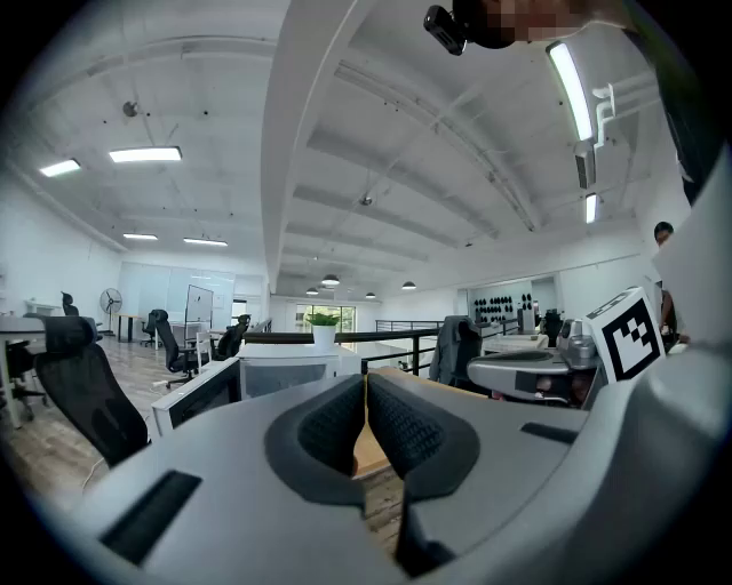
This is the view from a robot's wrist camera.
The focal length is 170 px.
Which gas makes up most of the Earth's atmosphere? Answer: Nitrogen
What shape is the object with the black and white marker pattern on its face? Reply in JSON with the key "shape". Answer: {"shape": "cube"}
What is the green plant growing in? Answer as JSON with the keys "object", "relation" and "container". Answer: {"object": "green plant", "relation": "in", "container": "white pot"}
Give me the range from the camera to the spot at (231, 207). I need it in centimetres. Answer: 341 centimetres
Could you work out the distance between the spot at (231, 207) and the spot at (286, 373) (centimetres)? Answer: 477 centimetres
Which of these two is further from the camera: the spot at (286, 373), the spot at (331, 183)? Answer: The spot at (331, 183)
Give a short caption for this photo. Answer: Gripper's fisheye view of a bright office
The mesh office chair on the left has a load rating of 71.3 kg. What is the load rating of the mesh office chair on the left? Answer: 71.3 kg
